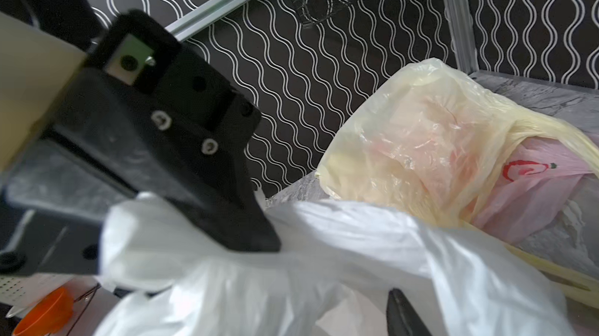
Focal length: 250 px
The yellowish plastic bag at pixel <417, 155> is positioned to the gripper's right.
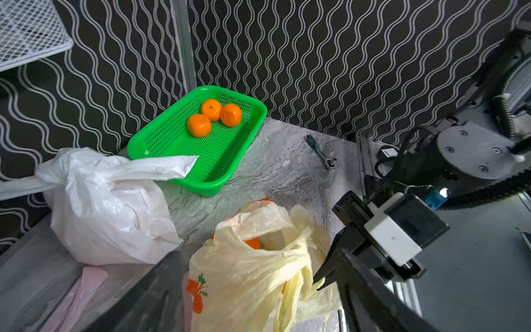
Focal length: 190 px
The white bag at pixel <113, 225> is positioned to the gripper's left.
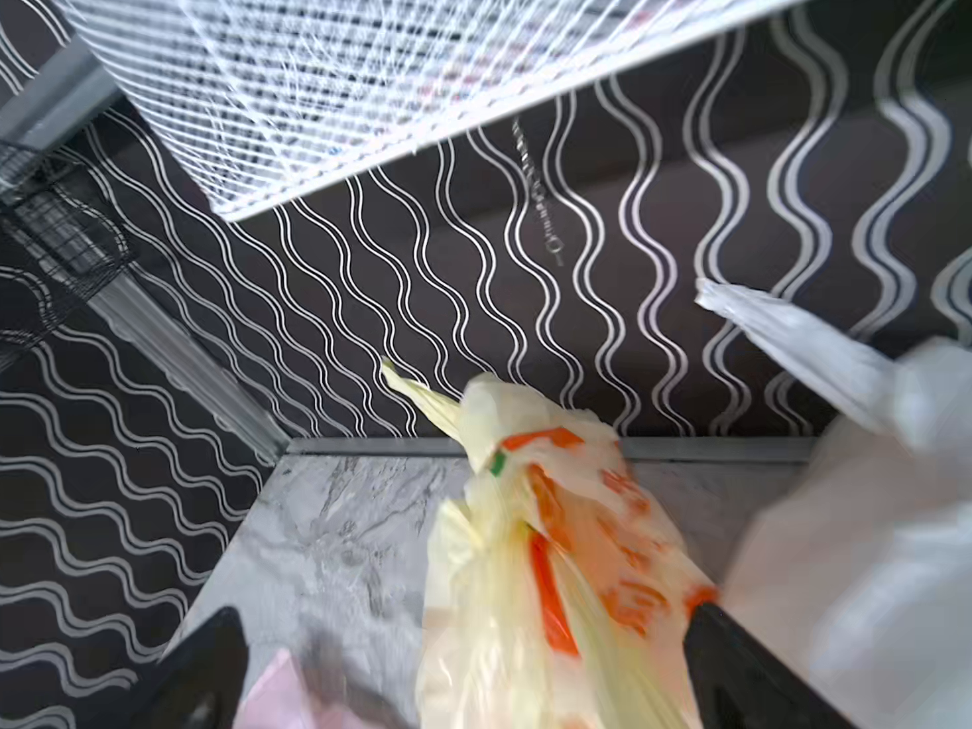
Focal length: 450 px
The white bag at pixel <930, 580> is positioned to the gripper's right.
